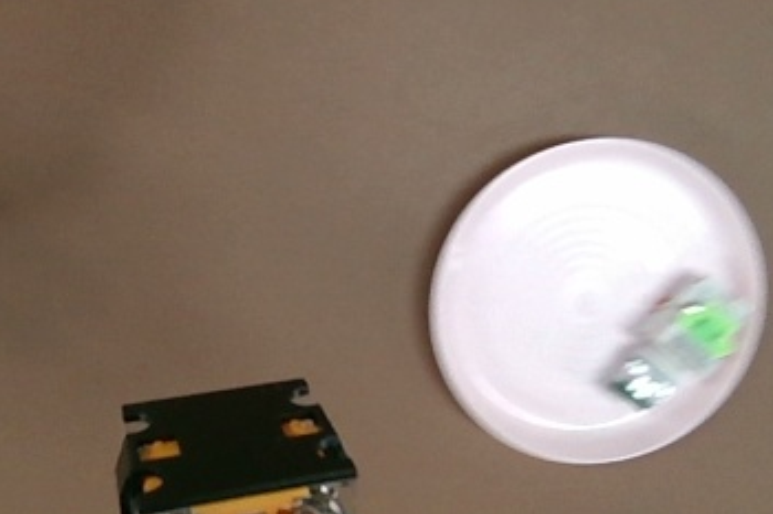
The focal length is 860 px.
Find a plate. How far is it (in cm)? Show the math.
Position in the image: (568, 248)
Endpoints: (431, 300), (765, 300)
Span in pixels = 765 − 431 = 334 px
True span ≈ 18.8 cm
Distance = focal length × true span / span in pixels = 860 × 18.8 / 334 = 48.4 cm
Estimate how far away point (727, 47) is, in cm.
47.1
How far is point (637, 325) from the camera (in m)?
0.487
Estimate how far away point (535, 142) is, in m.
0.478
